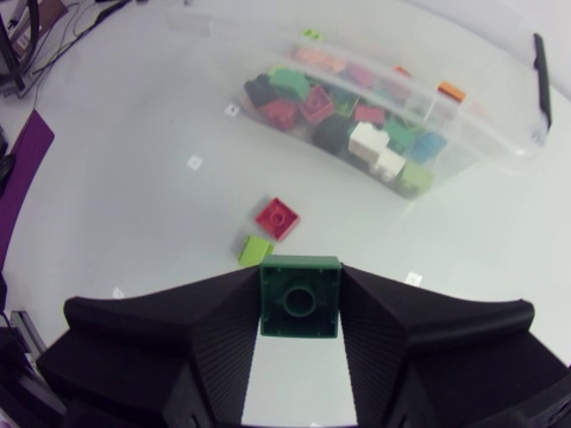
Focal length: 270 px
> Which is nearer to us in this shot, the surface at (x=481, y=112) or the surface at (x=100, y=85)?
the surface at (x=481, y=112)
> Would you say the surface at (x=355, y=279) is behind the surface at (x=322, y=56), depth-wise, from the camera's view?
no
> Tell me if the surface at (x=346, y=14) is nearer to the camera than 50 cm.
yes
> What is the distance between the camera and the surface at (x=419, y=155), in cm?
17.8 cm
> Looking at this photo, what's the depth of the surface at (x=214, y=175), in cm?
30.7 cm
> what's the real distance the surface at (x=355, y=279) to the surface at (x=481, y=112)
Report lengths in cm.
35.9 cm
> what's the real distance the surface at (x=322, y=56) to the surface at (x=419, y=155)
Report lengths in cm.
10.4 cm
